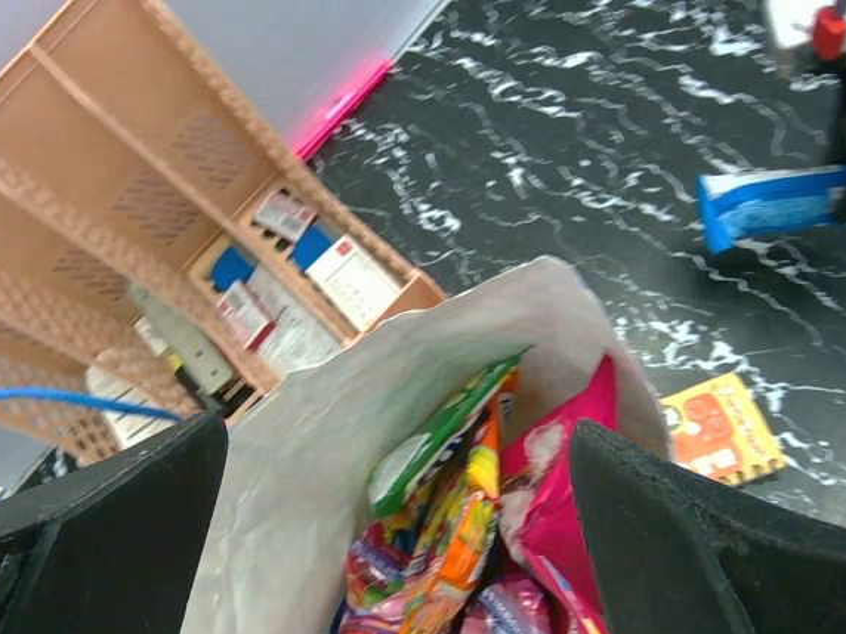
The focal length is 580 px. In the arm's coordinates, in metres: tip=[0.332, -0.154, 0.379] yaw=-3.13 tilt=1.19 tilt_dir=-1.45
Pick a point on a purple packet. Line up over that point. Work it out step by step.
Purple packet: pixel (515, 602)
Where the gripper would land: (485, 490)
Error right in the picture ≈ 0.012 m
Error up in the picture ≈ -0.058 m
Picture right, in the arm's axes = (cos(yaw), sin(yaw)) = (cos(-3.13), sin(-3.13)) = (-1.000, -0.012)
Picture up, in the arm's axes = (-sin(yaw), cos(yaw)) = (0.012, -1.000)
Move = error right · picture right + error up · picture up = 0.012 · (-1.000, -0.012) + (-0.058) · (0.012, -1.000) = (-0.013, 0.058) m
Goal = tip + move = (0.332, -0.154) + (-0.013, 0.058) = (0.319, -0.096) m
Length of the move = √((-0.013)² + 0.058²) = 0.059 m
Lined up to begin with (within 0.02 m)? 0.059 ≥ 0.02, so no
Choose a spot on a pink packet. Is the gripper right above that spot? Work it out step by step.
Pink packet: pixel (537, 510)
Where the gripper would land: (485, 490)
Error right in the picture ≈ 0.029 m
Error up in the picture ≈ -0.014 m
Picture right, in the arm's axes = (cos(yaw), sin(yaw)) = (cos(-3.13), sin(-3.13)) = (-1.000, -0.012)
Picture up, in the arm's axes = (-sin(yaw), cos(yaw)) = (0.012, -1.000)
Move = error right · picture right + error up · picture up = 0.029 · (-1.000, -0.012) + (-0.014) · (0.012, -1.000) = (-0.029, 0.014) m
Goal = tip + move = (0.332, -0.154) + (-0.029, 0.014) = (0.303, -0.140) m
Length of the move = √((-0.029)² + 0.014²) = 0.032 m
Lined up (within 0.02 m)? 0.032 ≥ 0.02, so no
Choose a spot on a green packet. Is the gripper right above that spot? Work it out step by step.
Green packet: pixel (419, 457)
Where the gripper would land: (485, 490)
Error right in the picture ≈ -0.041 m
Error up in the picture ≈ 0.020 m
Picture right, in the arm's axes = (cos(yaw), sin(yaw)) = (cos(-3.13), sin(-3.13)) = (-1.000, -0.012)
Picture up, in the arm's axes = (-sin(yaw), cos(yaw)) = (0.012, -1.000)
Move = error right · picture right + error up · picture up = -0.041 · (-1.000, -0.012) + 0.020 · (0.012, -1.000) = (0.041, -0.020) m
Goal = tip + move = (0.332, -0.154) + (0.041, -0.020) = (0.373, -0.174) m
Length of the move = √(0.041² + (-0.020)²) = 0.046 m
Lined up (within 0.02 m)? 0.046 ≥ 0.02, so no
